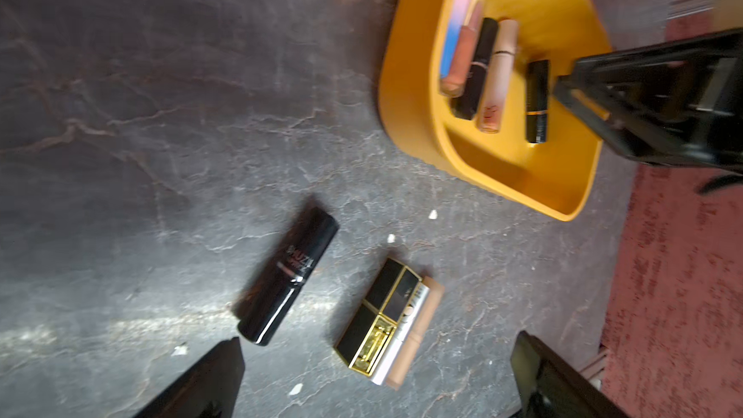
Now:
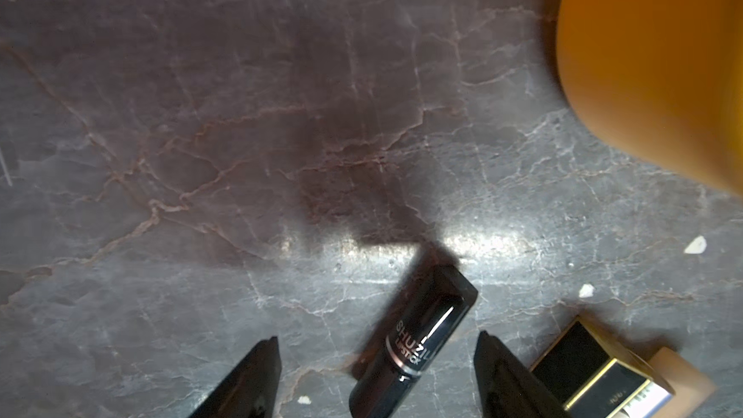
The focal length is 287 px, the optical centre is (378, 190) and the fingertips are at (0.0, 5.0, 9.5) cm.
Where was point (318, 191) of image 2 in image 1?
[240, 145]
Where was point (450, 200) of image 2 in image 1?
[325, 168]
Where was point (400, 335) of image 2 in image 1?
[291, 254]
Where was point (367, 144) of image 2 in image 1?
[280, 121]
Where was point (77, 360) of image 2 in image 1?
out of view
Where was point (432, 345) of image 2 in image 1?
[314, 256]
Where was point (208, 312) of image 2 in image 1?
[96, 245]
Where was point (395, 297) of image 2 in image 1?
[282, 238]
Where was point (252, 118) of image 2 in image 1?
[201, 79]
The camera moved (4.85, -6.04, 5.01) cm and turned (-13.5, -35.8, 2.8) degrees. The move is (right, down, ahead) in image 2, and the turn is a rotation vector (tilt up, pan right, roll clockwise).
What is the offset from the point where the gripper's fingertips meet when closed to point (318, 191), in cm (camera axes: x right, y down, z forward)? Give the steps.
Match in image 1: (240, 145)
Lens distortion: small
With the camera's turn undone = (240, 145) rotated by (13.5, 35.8, -2.8) degrees = (424, 80)
Shift in y = 80 − 191 = -111 px
Pixels from centre = 80 − 190 = -110 px
Depth = (focal length × move down − pixels from centre × move ahead) / shift = (287 × (-6.04) − (-110) × 5.01) / (-111) = (-1733.48 − (-551.1)) / (-111) = -1182.38 / (-111) = 10.7 cm
Right of the camera = (x − centre x) × depth / focal length = (318 − 378) × 10.7 / 287 = -2.2 cm
Down from the camera = (y − centre y) × depth / focal length = (191 − 190) × 10.7 / 287 = 0.0 cm
From the fingertips = (right, down, depth) − fingertips = (-2.2, 0.0, 10.7) − (0.0, 5.0, 9.5) = (-2.2, -5.0, 1.2) cm
If I closed now, would that point be between the fingertips? no
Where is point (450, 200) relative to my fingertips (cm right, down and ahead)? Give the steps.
Match in image 1: (325, 168)
Lens distortion: small
With the camera's turn undone = (325, 168) rotated by (13.5, 35.8, -2.8) degrees = (514, 88)
Shift in y = 88 − 200 = -112 px
Pixels from centre = 88 − 190 = -102 px
Depth = (focal length × move down − pixels from centre × move ahead) / shift = (287 × (-6.04) − (-102) × 5.01) / (-112) = (-1733.48 − (-511.02)) / (-112) = -1222.46 / (-112) = 10.9 cm
Right of the camera = (x − centre x) × depth / focal length = (450 − 378) × 10.9 / 287 = 2.7 cm
Down from the camera = (y − centre y) × depth / focal length = (200 − 190) × 10.9 / 287 = 0.4 cm
From the fingertips = (right, down, depth) − fingertips = (2.7, 0.4, 10.9) − (0.0, 5.0, 9.5) = (2.7, -4.6, 1.4) cm
If I closed now, would that point be between the fingertips? no
